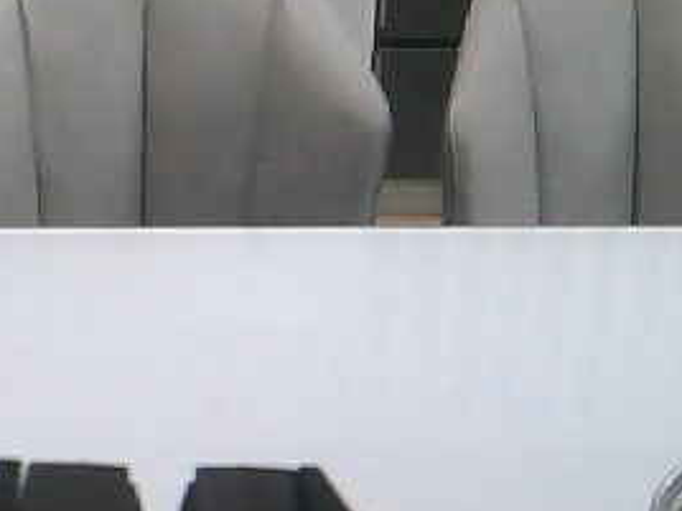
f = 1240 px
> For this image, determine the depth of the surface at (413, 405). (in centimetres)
63.8 centimetres
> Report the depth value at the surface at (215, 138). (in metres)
1.324 metres
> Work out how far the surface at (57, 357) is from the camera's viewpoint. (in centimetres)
65.9 centimetres
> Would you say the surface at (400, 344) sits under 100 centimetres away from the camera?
yes
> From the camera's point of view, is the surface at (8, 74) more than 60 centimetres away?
yes
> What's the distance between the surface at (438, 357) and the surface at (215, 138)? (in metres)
0.679 metres
